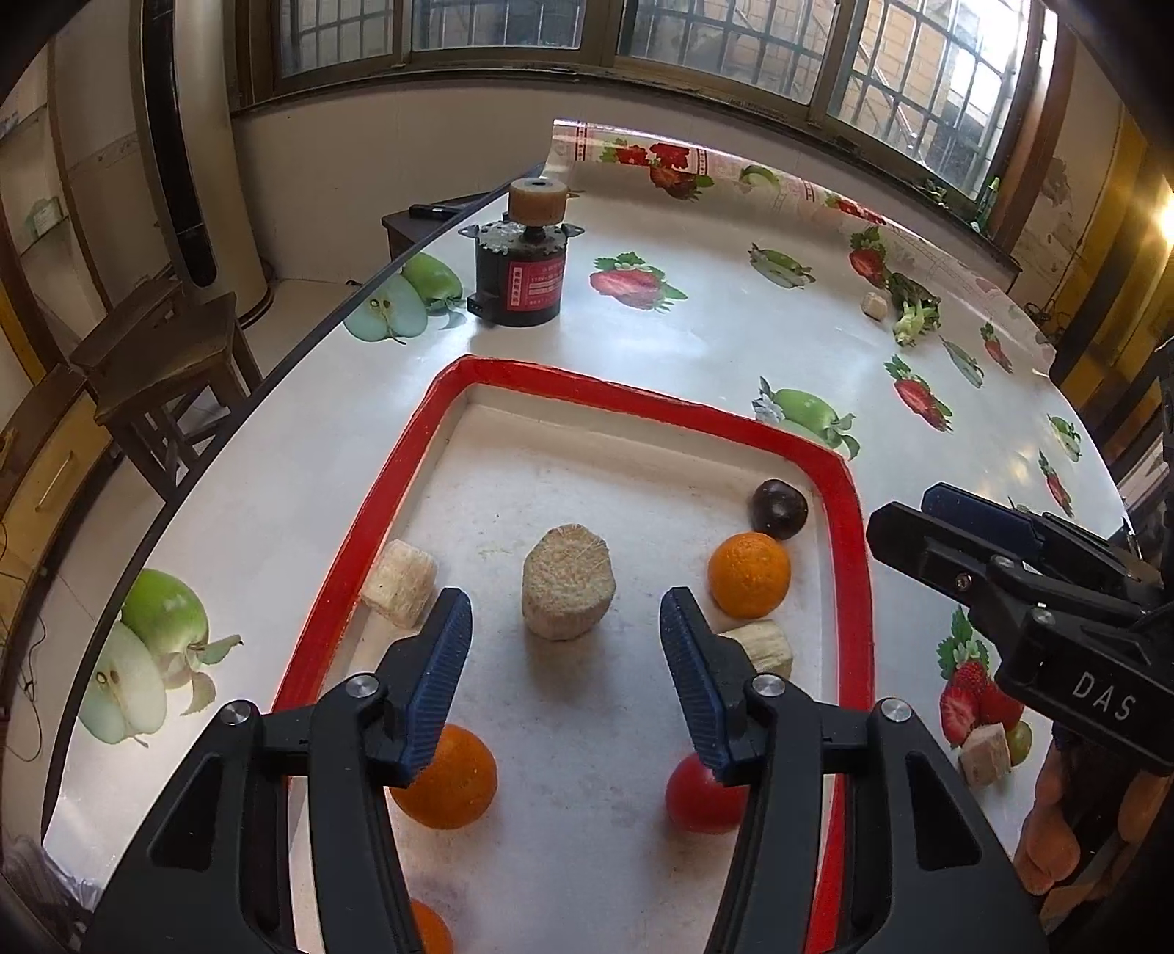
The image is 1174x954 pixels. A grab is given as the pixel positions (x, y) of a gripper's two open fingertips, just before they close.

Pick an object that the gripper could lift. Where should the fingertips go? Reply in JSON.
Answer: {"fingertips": [[496, 574], [632, 611]]}

